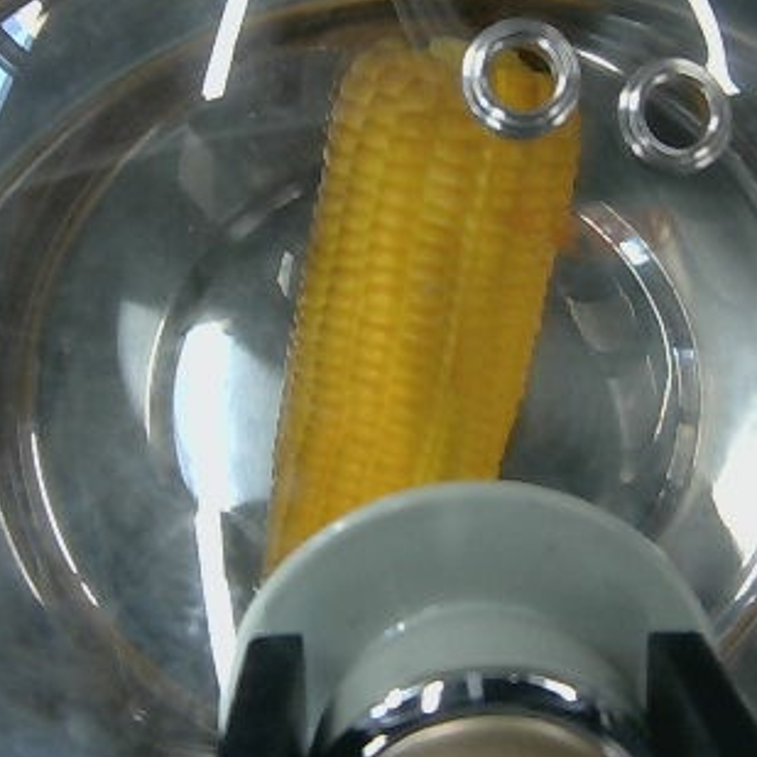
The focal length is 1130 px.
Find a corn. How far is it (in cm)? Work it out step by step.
Position in the image: (442, 216)
Endpoints: (302, 296), (536, 337)
Size in the image = √((536 − 302)² + (337 − 296)²) = 238 px
True size ≈ 4.8 cm
Depth = focal length × true size / size in the image = 1130 × 4.8 / 238 = 22.8 cm
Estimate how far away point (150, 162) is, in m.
0.23
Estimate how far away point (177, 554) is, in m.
0.28
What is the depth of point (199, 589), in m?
0.28
